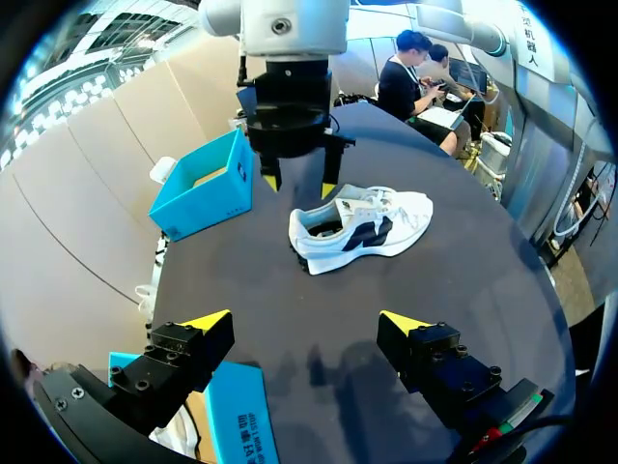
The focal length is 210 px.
Question: Need depth of point (303, 407) from the camera.
Answer: approx. 23.7 centimeters

Question: Range to point (164, 101)?
Answer: approx. 167.2 centimeters

Question: Which of point (272, 78) and point (193, 181) is at the greater distance from the camera?
Answer: point (193, 181)

Question: Find the distance between point (198, 330) and the camera.
Answer: approx. 7.4 centimeters

Question: Point (334, 228) and point (171, 204): how much farther off is the second one?
Answer: approx. 8.7 centimeters

Question: What is the direct line distance between point (164, 101) and point (193, 181)?
Answer: approx. 214.3 centimeters

Question: Estimate how far point (303, 407) lies from point (272, 78) in the physical scene.
Answer: approx. 42.3 centimeters

Question: If you stretched a string from point (198, 330) straight to point (334, 228), how long would it be?
Answer: approx. 33.2 centimeters

